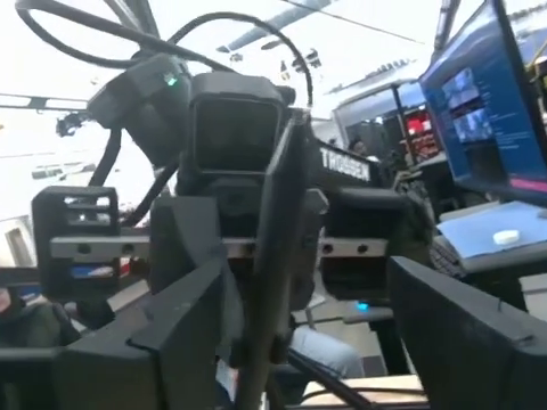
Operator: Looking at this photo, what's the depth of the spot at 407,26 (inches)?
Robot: 164.6 inches
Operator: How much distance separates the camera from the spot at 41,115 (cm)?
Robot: 418.9 centimeters
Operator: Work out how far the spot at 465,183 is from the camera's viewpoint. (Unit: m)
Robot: 1.218 meters
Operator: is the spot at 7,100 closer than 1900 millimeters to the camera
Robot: no
